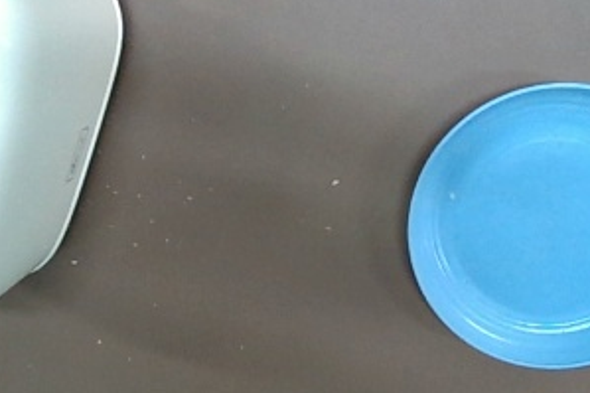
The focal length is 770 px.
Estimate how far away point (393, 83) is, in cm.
52.0
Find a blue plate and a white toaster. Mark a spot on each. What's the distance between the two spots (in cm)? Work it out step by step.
Blue plate: pixel (561, 226), depth: about 52.8 cm
White toaster: pixel (10, 125), depth: about 38.2 cm
Difference across the image: about 32.6 cm
Depth difference = 52.8 - 38.2 = 14.6 cm
Distance = sqrt(difference across the image^2 + depth difference^2) = sqrt(32.6^2 + 14.6^2) = 35.7 cm
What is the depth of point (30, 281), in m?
0.564
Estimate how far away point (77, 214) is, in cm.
55.0
